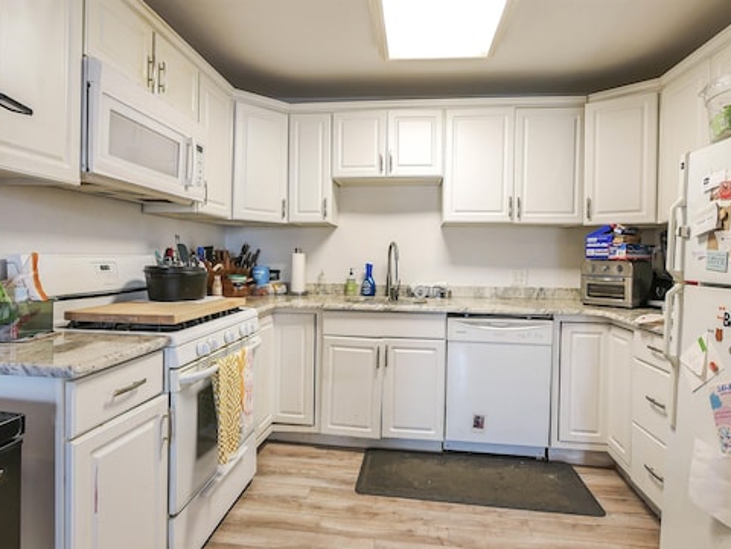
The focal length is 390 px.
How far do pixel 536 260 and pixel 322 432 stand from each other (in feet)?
6.36

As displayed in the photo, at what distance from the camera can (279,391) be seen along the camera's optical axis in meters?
2.51

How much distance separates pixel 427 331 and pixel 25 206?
2.00 m

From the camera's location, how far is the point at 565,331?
2.28 m

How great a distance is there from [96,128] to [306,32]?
4.12 feet

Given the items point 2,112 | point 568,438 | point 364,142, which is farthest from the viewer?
point 364,142

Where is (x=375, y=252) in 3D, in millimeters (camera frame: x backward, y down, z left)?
(-3005, -170, -83)

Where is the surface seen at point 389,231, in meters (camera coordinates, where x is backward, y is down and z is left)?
(-2.98, -0.33, -0.19)

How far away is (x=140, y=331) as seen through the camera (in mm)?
1489

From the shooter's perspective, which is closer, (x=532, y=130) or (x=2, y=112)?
(x=2, y=112)

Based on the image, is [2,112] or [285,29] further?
[285,29]

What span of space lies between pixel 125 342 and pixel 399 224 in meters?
2.07

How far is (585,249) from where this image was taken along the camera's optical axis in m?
2.58

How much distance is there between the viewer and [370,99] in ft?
9.47

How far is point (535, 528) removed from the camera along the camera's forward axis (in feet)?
5.77

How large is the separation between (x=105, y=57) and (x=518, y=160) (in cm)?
227

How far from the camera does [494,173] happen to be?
259 cm

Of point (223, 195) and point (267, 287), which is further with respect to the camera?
point (267, 287)

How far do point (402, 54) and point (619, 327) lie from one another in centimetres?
194

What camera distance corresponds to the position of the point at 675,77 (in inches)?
83.3

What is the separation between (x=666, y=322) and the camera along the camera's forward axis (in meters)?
1.46

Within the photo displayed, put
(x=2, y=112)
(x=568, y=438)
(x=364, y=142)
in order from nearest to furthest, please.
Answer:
(x=2, y=112)
(x=568, y=438)
(x=364, y=142)

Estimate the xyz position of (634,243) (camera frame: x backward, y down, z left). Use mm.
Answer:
(-2313, -189, -1626)
